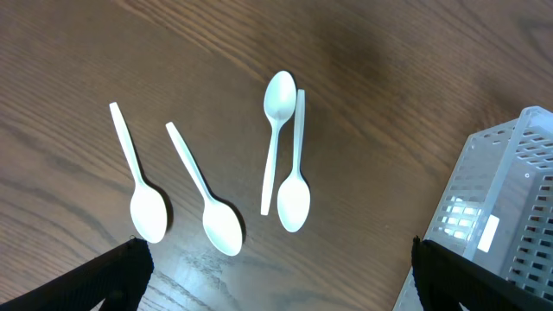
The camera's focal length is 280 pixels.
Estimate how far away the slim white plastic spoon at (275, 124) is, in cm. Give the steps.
Real span ≈ 16.8 cm
Endpoints: (261, 213), (284, 71)
Span in the image = √((284 - 261)² + (213 - 71)²) = 144 px
Depth = focal length × real span / span in the image = 280 × 16.8 / 144 = 32.7 cm
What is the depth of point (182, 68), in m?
0.337
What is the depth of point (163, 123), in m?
0.328
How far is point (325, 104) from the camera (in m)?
0.346
